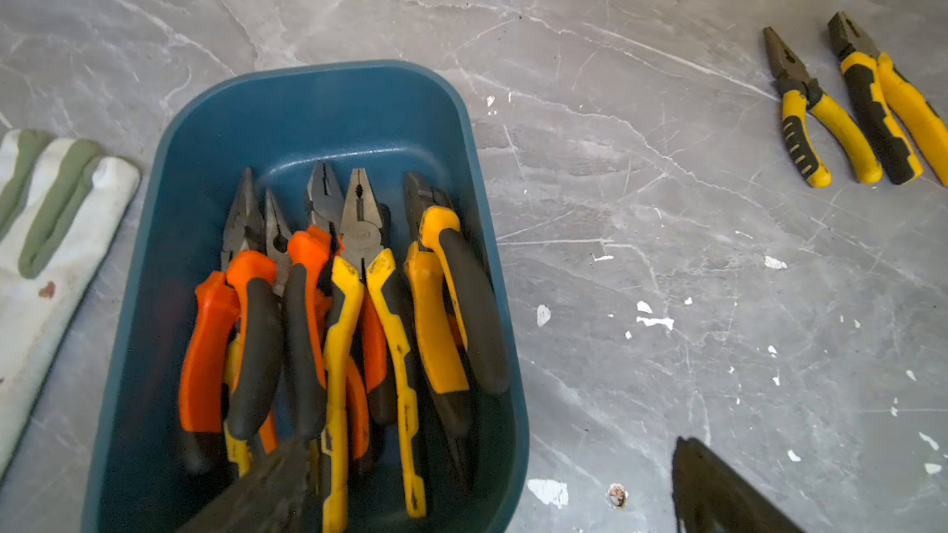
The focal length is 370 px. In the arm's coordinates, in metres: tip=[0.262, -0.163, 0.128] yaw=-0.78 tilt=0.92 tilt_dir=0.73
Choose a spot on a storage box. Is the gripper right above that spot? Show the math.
Storage box: at (317, 114)
Where the gripper would land: (470, 448)
Error right in the picture ≈ -0.102 m
Error up in the picture ≈ 0.182 m
Picture right, in the arm's axes = (cos(yaw), sin(yaw)) = (cos(-0.78), sin(-0.78)) = (0.711, -0.703)
Picture up, in the arm's axes = (-sin(yaw), cos(yaw)) = (0.703, 0.711)
Move = error right × picture right + error up × picture up = -0.102 × (0.711, -0.703) + 0.182 × (0.703, 0.711) = (0.055, 0.201) m
Goal = tip + move = (0.262, -0.163) + (0.055, 0.201) = (0.317, 0.038) m
Length of the move = √(0.055² + 0.201²) = 0.208 m
Lined up (within 0.02 m)? 0.208 ≥ 0.02, so no
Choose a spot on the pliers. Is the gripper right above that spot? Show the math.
Pliers: at (352, 299)
Where the gripper would land: (470, 448)
Error right in the picture ≈ -0.063 m
Error up in the picture ≈ 0.066 m
Picture right, in the arm's axes = (cos(yaw), sin(yaw)) = (cos(-0.78), sin(-0.78)) = (0.711, -0.703)
Picture up, in the arm's axes = (-sin(yaw), cos(yaw)) = (0.703, 0.711)
Move = error right × picture right + error up × picture up = -0.063 × (0.711, -0.703) + 0.066 × (0.703, 0.711) = (0.002, 0.091) m
Goal = tip + move = (0.262, -0.163) + (0.002, 0.091) = (0.264, -0.072) m
Length of the move = √(0.002² + 0.091²) = 0.091 m
Lined up (within 0.02 m)? 0.091 ≥ 0.02, so no
